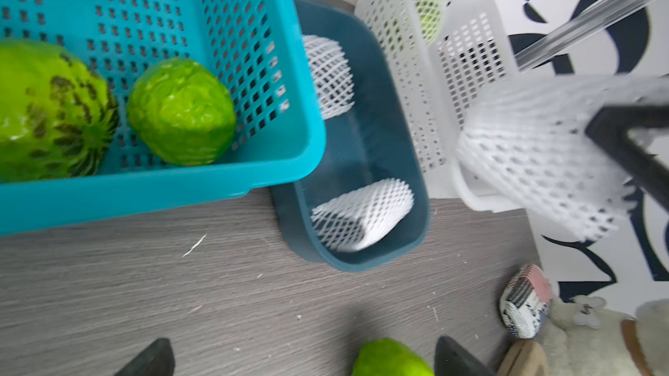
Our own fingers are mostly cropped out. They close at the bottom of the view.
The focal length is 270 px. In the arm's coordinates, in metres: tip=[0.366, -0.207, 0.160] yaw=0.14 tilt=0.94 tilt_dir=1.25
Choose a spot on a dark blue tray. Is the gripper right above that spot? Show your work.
Dark blue tray: at (369, 150)
Where the gripper would land: (205, 325)
Gap right in the picture ≈ 0.173 m
Gap up in the picture ≈ 0.183 m
Picture right, in the arm's axes = (cos(yaw), sin(yaw)) = (cos(0.14), sin(0.14)) = (0.990, 0.140)
Picture up, in the arm's axes = (-sin(yaw), cos(yaw)) = (-0.140, 0.990)
Move = gap right × picture right + gap up × picture up = 0.173 × (0.990, 0.140) + 0.183 × (-0.140, 0.990) = (0.146, 0.205) m
Target = tip + move = (0.366, -0.207) + (0.146, 0.205) = (0.512, -0.002) m
Distance to move = √(0.146² + 0.205²) = 0.252 m
Lined up (within 0.02 m)? 0.252 ≥ 0.02, so no
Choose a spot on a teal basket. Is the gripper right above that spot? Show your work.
Teal basket: at (124, 18)
Where the gripper would land: (205, 325)
Gap right in the picture ≈ -0.096 m
Gap up in the picture ≈ 0.232 m
Picture right, in the arm's axes = (cos(yaw), sin(yaw)) = (cos(0.14), sin(0.14)) = (0.990, 0.140)
Picture up, in the arm's axes = (-sin(yaw), cos(yaw)) = (-0.140, 0.990)
Move = gap right × picture right + gap up × picture up = -0.096 × (0.990, 0.140) + 0.232 × (-0.140, 0.990) = (-0.128, 0.216) m
Target = tip + move = (0.366, -0.207) + (-0.128, 0.216) = (0.238, 0.009) m
Distance to move = √((-0.128)² + 0.216²) = 0.251 m
Lined up (within 0.02 m)? 0.251 ≥ 0.02, so no
